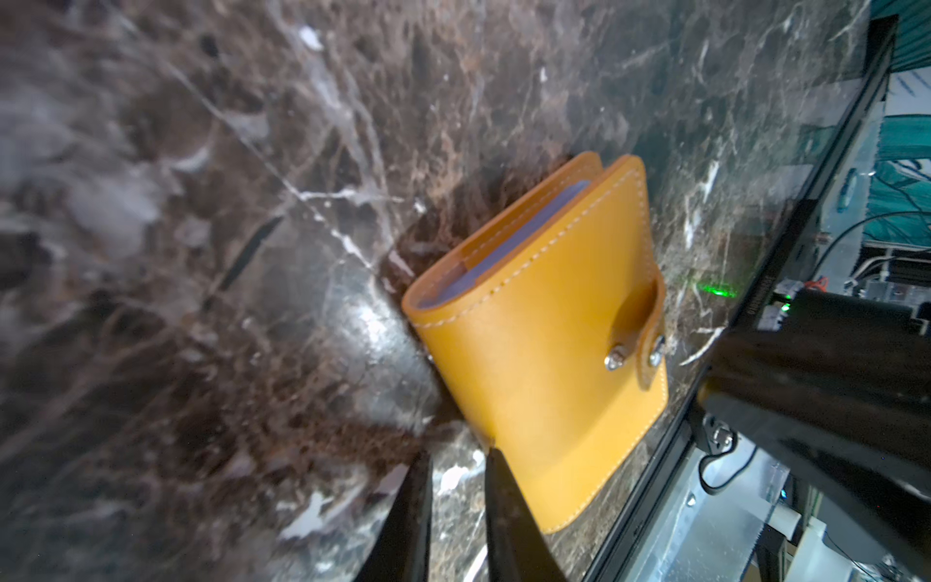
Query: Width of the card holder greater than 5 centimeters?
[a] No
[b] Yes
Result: b
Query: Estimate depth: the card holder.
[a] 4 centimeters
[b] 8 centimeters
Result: b
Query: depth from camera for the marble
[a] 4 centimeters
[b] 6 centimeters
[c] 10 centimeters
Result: b
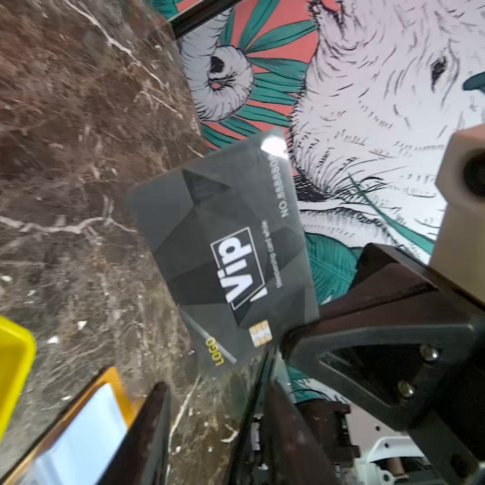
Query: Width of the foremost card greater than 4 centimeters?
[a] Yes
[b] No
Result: a
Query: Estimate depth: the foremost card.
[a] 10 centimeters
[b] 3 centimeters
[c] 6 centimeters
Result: a
